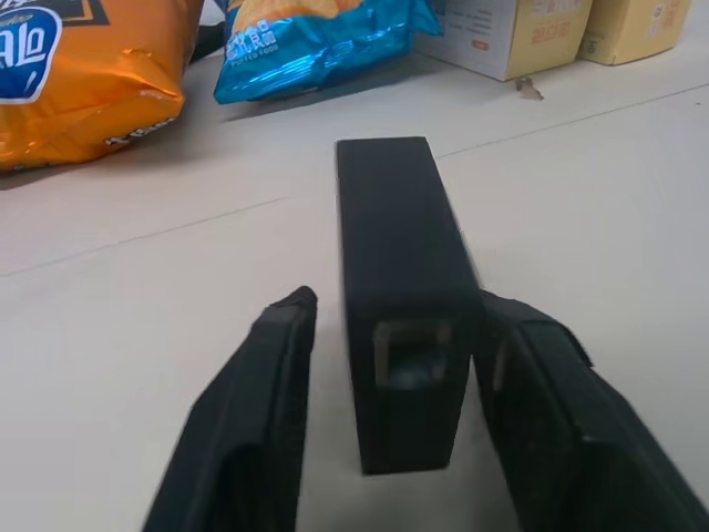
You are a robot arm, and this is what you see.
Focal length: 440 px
Q1. Please report the distance between the lens and the small black box.
A1. The depth of the small black box is 77 mm.

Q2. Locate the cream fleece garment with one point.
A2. I can't tell, because I don't see any cream fleece garment.

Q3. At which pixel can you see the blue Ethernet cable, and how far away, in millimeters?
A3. I can't find the blue Ethernet cable in this picture.

